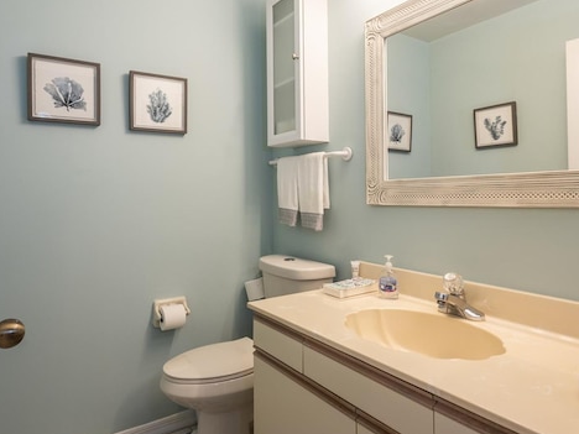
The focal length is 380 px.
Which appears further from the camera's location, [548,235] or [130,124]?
[130,124]

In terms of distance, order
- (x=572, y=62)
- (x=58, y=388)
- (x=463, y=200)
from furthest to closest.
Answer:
(x=58, y=388), (x=463, y=200), (x=572, y=62)

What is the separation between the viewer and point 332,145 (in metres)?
1.79

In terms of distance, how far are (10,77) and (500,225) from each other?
6.21ft

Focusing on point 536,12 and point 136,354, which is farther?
point 136,354

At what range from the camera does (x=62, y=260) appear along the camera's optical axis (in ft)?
5.32

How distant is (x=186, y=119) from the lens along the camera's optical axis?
189cm

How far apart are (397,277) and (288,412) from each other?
24.9 inches

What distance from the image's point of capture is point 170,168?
1.87 meters

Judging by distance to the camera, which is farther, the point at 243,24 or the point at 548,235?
the point at 243,24

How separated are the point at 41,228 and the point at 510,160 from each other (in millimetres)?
1771

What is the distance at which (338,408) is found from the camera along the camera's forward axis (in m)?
1.01

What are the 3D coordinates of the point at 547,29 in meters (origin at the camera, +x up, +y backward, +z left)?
(0.53, -1.09, -0.72)

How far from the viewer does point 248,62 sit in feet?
6.86

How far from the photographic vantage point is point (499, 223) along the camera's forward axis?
1.20 meters

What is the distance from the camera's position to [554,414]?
26.5 inches

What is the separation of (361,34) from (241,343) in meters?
1.49

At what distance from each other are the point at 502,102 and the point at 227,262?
1.44m

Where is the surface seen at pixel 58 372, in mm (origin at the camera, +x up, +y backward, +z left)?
(-675, -1617, 1000)

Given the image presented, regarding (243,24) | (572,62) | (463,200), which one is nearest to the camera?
(572,62)

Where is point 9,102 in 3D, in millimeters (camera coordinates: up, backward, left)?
(460, -1504, 1124)

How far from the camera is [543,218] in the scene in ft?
3.60

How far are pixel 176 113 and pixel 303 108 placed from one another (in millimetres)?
632
